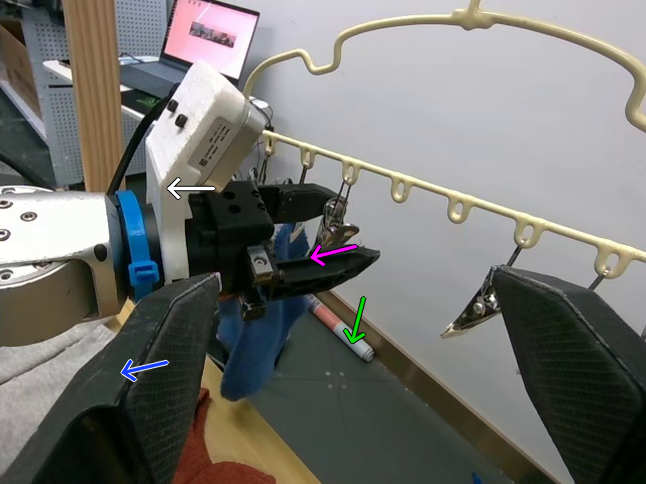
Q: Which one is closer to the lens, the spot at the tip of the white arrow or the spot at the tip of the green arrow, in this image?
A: The spot at the tip of the white arrow.
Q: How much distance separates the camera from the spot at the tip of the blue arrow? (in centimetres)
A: 6.2 centimetres.
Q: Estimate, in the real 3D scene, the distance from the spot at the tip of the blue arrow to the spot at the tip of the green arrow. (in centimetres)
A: 132.1 centimetres.
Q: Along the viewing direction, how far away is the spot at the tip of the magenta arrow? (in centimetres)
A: 22.9 centimetres.
